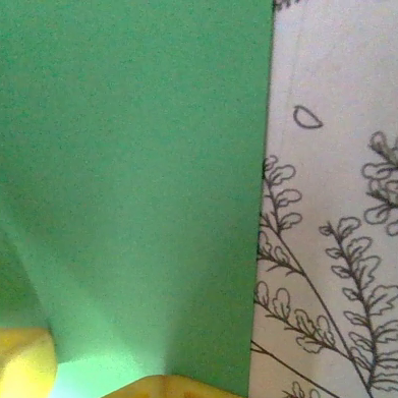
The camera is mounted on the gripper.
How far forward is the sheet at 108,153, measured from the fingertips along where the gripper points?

1.0 centimetres.

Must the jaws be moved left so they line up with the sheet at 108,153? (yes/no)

Yes.

